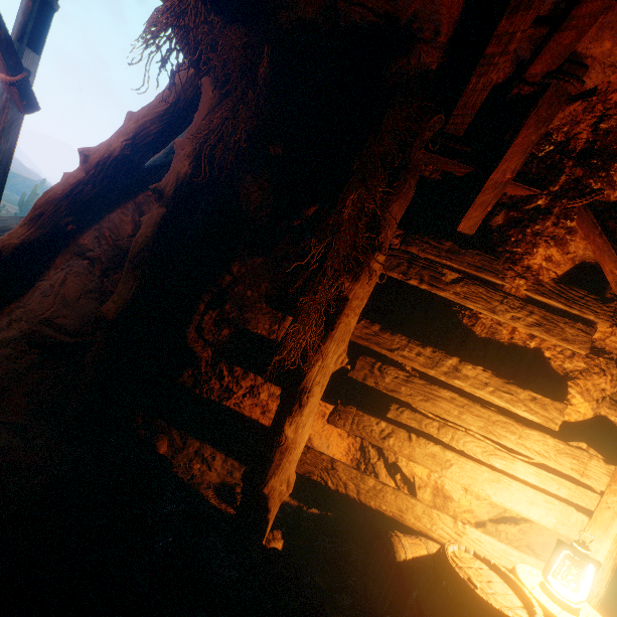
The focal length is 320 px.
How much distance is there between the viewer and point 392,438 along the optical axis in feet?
9.73

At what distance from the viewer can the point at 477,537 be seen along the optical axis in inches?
111

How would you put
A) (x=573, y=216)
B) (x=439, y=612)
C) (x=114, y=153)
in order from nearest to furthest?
(x=439, y=612) < (x=573, y=216) < (x=114, y=153)

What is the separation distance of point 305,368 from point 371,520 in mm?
2057

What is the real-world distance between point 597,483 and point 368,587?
2154 millimetres

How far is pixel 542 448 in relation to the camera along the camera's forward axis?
2.83 meters

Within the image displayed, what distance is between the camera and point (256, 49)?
2.56 metres

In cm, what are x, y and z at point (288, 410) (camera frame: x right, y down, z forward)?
(-17, 86, 271)

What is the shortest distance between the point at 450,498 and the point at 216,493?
95.3 inches

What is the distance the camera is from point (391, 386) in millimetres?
2990

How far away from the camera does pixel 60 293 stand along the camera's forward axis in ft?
11.5

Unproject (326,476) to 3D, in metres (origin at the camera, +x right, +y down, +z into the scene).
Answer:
(0.17, 1.56, 2.99)

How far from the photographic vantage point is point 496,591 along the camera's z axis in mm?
2071

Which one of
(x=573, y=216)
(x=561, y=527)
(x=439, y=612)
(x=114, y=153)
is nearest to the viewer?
(x=439, y=612)

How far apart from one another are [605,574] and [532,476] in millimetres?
731

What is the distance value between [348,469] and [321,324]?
1465 millimetres

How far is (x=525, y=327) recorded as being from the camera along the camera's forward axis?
2.89 m

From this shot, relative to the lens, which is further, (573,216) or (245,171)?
(245,171)

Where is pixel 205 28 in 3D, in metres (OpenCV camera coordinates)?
(-0.75, -2.04, 2.34)

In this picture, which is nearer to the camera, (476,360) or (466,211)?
(466,211)

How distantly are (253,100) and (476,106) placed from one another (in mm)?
1697

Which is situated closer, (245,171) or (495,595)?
(495,595)

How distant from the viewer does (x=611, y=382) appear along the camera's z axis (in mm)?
2810
